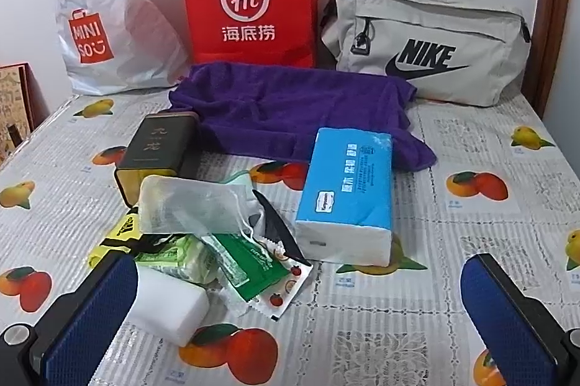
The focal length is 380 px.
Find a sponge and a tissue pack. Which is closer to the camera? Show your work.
Sponge: pixel (167, 306), depth ≈ 28.6 cm
Tissue pack: pixel (347, 190), depth ≈ 36.0 cm
Comparison: 28.6 < 36.0
Closer: sponge
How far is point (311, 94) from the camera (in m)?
0.638
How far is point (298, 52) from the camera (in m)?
0.673
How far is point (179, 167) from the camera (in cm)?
40.6
